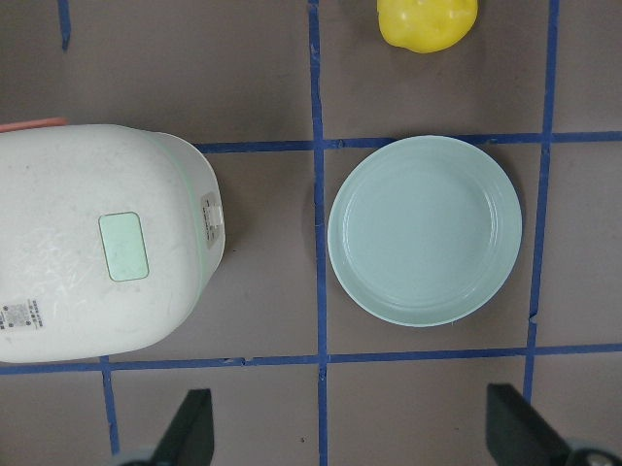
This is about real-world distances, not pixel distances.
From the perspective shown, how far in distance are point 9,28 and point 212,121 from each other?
21.7cm

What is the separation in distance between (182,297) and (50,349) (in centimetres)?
9.9

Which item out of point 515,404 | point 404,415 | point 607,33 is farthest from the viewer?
point 404,415

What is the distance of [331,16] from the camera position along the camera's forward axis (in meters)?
0.44

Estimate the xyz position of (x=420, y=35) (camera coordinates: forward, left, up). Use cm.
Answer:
(40.8, -9.4, 17.7)

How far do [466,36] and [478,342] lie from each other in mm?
331

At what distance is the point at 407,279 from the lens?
485mm

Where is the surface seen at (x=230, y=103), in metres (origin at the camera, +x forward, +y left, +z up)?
(0.457, 0.088, 0.129)

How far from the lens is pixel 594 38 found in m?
0.45

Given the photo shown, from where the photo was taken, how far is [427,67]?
45.3 cm

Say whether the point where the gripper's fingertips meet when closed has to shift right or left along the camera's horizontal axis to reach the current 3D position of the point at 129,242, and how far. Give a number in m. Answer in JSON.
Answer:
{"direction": "left", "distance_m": 0.133}

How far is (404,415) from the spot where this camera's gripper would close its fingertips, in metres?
0.41

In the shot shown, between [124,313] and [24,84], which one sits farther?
[24,84]

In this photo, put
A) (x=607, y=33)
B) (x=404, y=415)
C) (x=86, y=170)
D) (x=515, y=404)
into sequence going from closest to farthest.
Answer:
(x=515, y=404), (x=86, y=170), (x=607, y=33), (x=404, y=415)

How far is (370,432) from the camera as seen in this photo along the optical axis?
53.4 cm

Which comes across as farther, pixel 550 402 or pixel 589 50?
pixel 550 402

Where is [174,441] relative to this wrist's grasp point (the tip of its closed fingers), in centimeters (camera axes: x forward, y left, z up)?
(-4.5, 4.7, 0.6)

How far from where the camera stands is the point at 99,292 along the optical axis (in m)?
0.30

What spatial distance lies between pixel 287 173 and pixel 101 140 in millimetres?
214

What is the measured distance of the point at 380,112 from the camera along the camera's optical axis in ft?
1.51

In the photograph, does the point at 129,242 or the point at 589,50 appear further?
the point at 589,50

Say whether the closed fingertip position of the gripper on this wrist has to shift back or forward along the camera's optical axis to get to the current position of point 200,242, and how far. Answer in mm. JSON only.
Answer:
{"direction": "forward", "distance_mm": 170}

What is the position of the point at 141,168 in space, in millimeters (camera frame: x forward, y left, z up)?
(290, 113, 40)

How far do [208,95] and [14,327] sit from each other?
0.889 ft

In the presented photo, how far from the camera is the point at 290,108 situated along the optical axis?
1.506 ft

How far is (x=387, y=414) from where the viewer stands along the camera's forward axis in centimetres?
53.0

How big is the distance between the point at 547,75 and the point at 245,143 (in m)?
0.32
